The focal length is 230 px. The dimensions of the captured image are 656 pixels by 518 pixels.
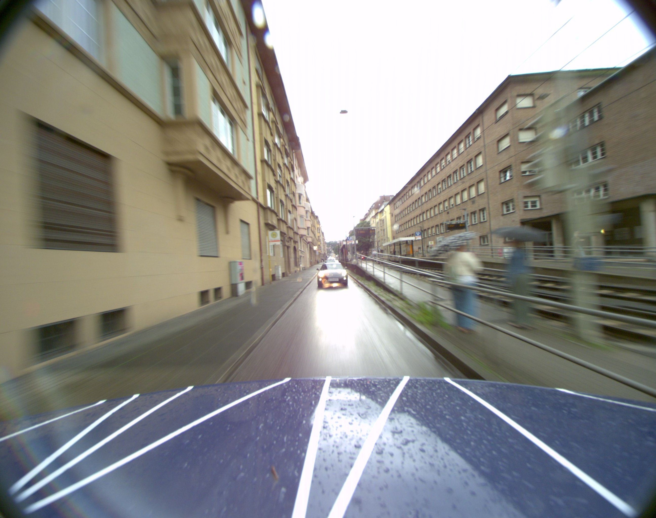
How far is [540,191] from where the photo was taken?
3.39m

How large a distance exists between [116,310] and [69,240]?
1.53 metres

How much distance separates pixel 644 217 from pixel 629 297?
12250 mm

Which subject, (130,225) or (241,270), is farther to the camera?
(241,270)

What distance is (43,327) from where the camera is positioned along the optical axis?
341cm

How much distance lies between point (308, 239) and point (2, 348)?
135ft

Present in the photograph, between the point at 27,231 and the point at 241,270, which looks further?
the point at 241,270

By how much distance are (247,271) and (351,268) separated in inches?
568

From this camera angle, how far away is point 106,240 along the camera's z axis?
454cm

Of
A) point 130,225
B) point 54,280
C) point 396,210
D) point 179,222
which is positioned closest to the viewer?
point 54,280

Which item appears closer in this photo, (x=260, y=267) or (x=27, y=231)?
(x=27, y=231)

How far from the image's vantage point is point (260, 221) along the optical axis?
47.6 ft

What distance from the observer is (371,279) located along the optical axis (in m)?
12.1

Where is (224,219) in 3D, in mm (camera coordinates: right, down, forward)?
(-4342, -1736, 9535)

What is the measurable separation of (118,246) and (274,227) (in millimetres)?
12187

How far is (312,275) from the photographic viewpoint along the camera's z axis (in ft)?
73.1

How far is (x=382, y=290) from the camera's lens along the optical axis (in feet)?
31.5

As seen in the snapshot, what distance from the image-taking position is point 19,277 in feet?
10.4

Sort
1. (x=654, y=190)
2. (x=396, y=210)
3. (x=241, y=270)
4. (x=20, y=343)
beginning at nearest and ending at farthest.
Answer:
(x=20, y=343)
(x=241, y=270)
(x=654, y=190)
(x=396, y=210)

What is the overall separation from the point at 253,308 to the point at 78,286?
14.3 ft

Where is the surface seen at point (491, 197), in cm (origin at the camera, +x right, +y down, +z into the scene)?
(1851, -728, 2634)

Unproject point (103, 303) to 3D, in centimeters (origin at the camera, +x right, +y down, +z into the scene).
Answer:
(-423, 79, 431)

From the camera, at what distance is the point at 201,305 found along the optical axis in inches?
295
